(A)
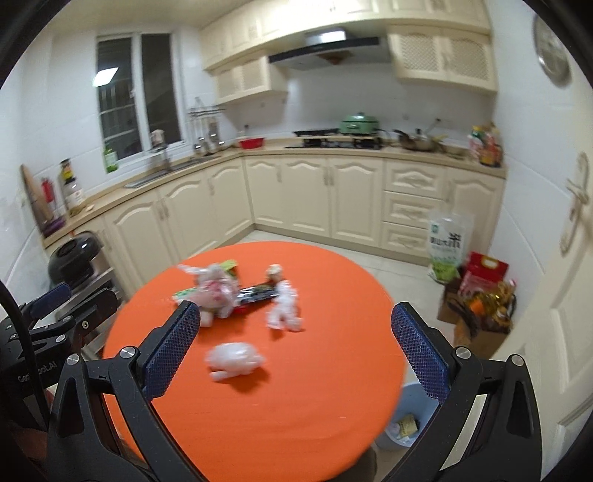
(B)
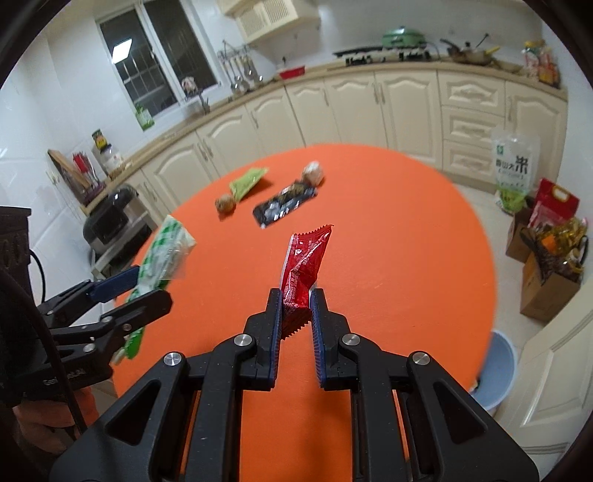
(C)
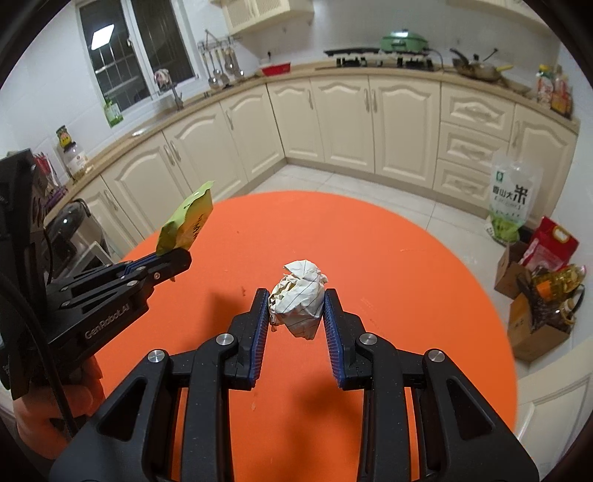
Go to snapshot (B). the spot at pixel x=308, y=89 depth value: 143.7 cm.
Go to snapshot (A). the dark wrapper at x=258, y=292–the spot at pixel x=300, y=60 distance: 182.7 cm.
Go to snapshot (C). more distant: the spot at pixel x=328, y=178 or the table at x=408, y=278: The spot at pixel x=328, y=178.
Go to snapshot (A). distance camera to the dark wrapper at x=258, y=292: 40.3 cm.
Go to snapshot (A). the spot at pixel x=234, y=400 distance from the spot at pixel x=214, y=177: 167.3 cm.
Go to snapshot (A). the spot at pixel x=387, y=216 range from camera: 146.4 cm.
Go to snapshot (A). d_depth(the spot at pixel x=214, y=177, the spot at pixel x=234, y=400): 142.2 cm.
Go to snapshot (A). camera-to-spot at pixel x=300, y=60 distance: 141.3 cm.
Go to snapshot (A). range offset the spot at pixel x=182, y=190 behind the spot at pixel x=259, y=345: 111.6 cm.
